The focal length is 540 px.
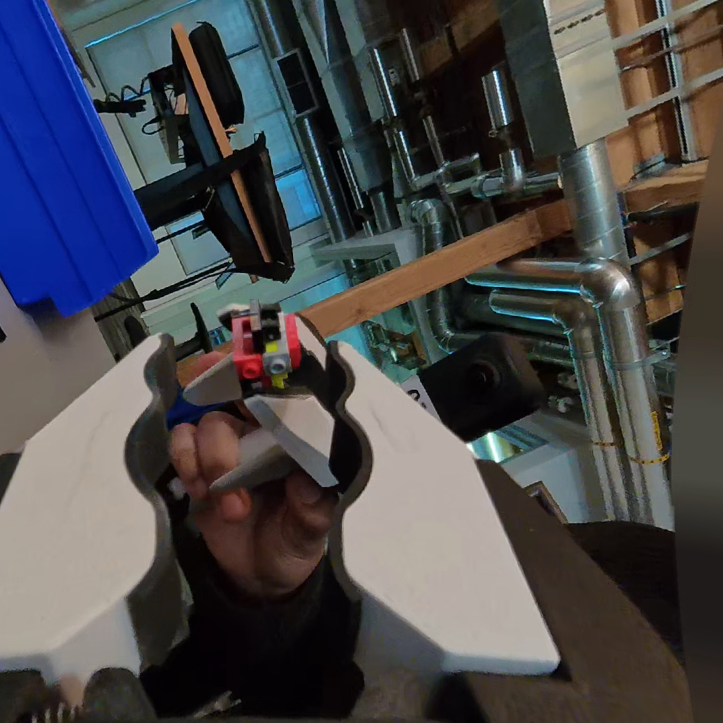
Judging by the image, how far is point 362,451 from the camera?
0.10 meters

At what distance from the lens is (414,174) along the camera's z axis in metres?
4.52

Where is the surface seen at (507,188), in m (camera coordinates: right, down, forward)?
(0.764, -0.943, 3.305)

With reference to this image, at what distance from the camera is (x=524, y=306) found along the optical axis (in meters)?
3.28

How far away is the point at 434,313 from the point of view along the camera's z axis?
427.0cm

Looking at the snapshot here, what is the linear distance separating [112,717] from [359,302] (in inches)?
119.83

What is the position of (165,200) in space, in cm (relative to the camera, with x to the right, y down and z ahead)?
(-59.1, -47.3, 156.1)

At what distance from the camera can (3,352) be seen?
0.960 ft

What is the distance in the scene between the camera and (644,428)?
286.4 cm

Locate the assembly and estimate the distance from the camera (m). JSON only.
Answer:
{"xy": [261, 353], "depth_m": 0.153}

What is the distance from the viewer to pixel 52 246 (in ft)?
1.12

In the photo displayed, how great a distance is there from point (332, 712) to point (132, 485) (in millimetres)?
260

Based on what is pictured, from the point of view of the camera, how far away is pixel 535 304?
10.417 ft
